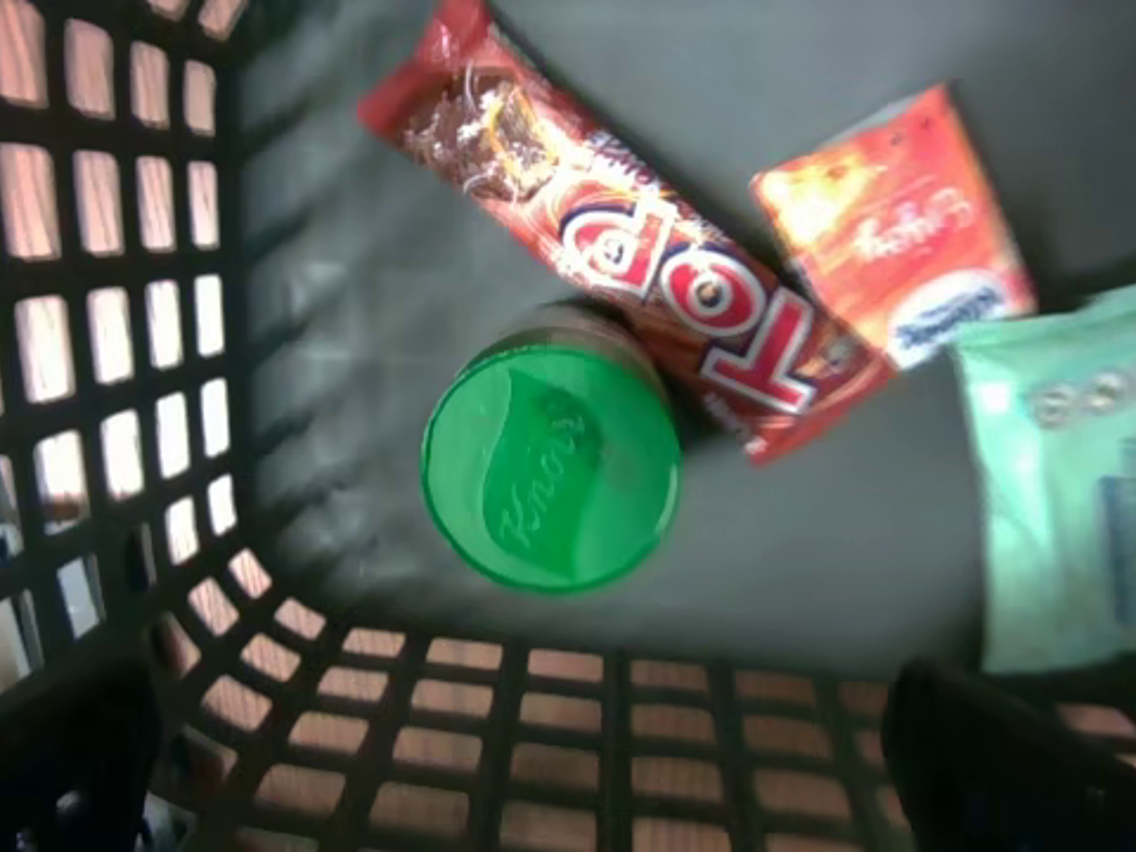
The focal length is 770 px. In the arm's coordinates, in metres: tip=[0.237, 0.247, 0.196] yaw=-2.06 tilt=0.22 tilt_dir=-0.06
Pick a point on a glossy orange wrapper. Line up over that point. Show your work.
Glossy orange wrapper: at (879, 204)
Going straight down, the gripper lands at: (539, 509)
Error right in the picture ≈ 0.089 m
Error up in the picture ≈ 0.064 m
Picture right, in the arm's axes = (cos(yaw), sin(yaw)) = (cos(-2.06), sin(-2.06)) = (-0.470, -0.883)
Picture up, in the arm's axes = (-sin(yaw), cos(yaw)) = (0.883, -0.470)
Move = error right × picture right + error up × picture up = 0.089 × (-0.470, -0.883) + 0.064 × (0.883, -0.470) = (0.015, -0.109) m
New position = tip + move = (0.237, 0.247) + (0.015, -0.109) = (0.252, 0.138) m
Distance to move = √(0.015² + (-0.109)²) = 0.110 m
Lined up before the move (within 0.02 m)? 0.110 ≥ 0.02, so no
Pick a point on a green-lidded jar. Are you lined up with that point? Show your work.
Green-lidded jar: at (547, 457)
Going straight down, the gripper lands at: (539, 509)
Error right in the picture ≈ 0.002 m
Error up in the picture ≈ 0.011 m
Picture right, in the arm's axes = (cos(yaw), sin(yaw)) = (cos(-2.06), sin(-2.06)) = (-0.470, -0.883)
Picture up, in the arm's axes = (-sin(yaw), cos(yaw)) = (0.883, -0.470)
Move = error right × picture right + error up × picture up = 0.002 × (-0.470, -0.883) + 0.011 × (0.883, -0.470) = (0.009, -0.007) m
New position = tip + move = (0.237, 0.247) + (0.009, -0.007) = (0.246, 0.240) m
Distance to move = √(0.009² + (-0.007)²) = 0.011 m
Lined up (within 0.02 m)? 0.011 < 0.02, so yes
